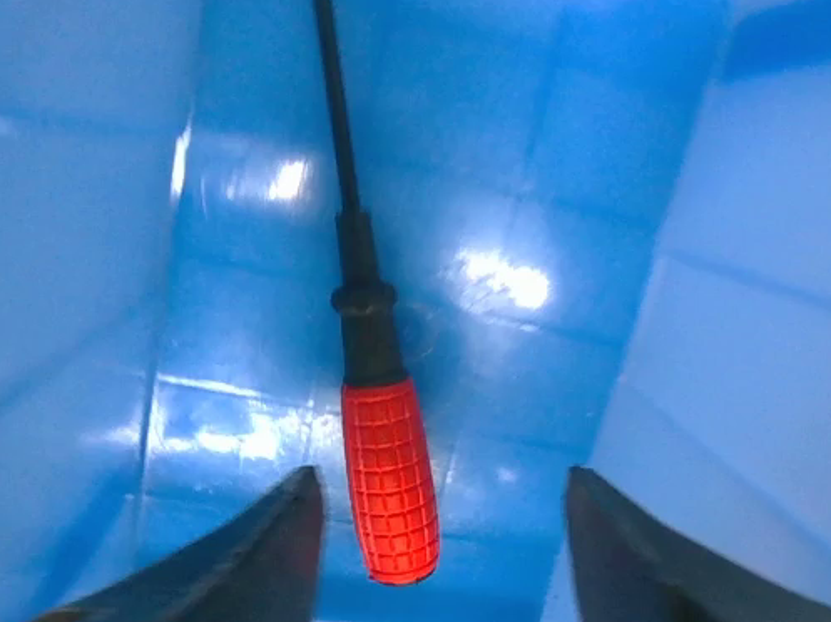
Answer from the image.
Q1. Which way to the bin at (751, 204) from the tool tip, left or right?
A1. Right

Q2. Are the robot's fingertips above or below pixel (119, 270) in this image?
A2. Below

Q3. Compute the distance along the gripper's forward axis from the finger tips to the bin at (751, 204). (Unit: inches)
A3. Around 2.1 inches

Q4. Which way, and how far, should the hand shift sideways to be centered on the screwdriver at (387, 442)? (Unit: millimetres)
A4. Left by 15 millimetres

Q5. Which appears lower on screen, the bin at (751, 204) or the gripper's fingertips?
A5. The gripper's fingertips

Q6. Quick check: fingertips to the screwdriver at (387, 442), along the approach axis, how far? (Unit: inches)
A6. Around 1.0 inches

